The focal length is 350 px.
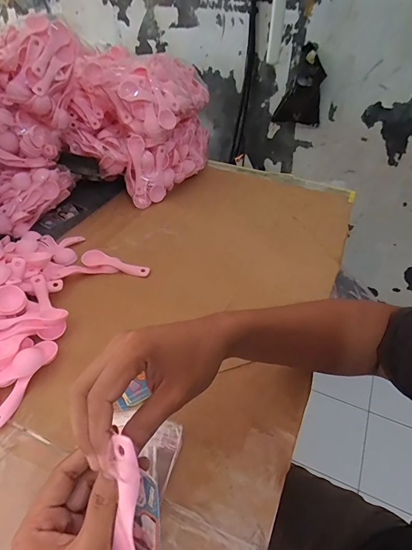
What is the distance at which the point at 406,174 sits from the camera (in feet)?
3.75

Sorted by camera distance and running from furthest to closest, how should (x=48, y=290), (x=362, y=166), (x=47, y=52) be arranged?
(x=362, y=166) → (x=47, y=52) → (x=48, y=290)

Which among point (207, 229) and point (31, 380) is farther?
point (207, 229)

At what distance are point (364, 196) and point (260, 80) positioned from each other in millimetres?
519

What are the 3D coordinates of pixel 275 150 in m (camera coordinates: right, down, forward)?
(0.247, -0.440, 1.242)

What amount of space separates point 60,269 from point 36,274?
0.04 meters

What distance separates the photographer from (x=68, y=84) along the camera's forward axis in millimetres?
644

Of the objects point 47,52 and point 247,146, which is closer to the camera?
point 47,52

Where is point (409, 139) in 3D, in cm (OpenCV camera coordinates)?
(62.4, -41.5, 107.9)

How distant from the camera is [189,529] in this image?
1.030 feet

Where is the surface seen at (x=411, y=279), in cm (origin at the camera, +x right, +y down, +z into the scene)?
(78.0, 1.7, 133.1)

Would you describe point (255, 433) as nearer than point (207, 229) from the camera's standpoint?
Yes

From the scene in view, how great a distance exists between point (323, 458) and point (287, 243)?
2.957 feet

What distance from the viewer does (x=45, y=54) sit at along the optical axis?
602 millimetres

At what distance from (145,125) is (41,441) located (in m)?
0.56

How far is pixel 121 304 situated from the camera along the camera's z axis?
0.53 metres

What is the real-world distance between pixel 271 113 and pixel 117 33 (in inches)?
24.47

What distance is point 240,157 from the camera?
1.24m

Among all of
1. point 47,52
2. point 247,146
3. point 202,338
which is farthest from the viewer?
point 247,146

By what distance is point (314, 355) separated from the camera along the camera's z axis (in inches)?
15.69

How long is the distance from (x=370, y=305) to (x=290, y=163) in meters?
0.95

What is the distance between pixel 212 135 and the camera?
129.9 centimetres

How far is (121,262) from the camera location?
585mm
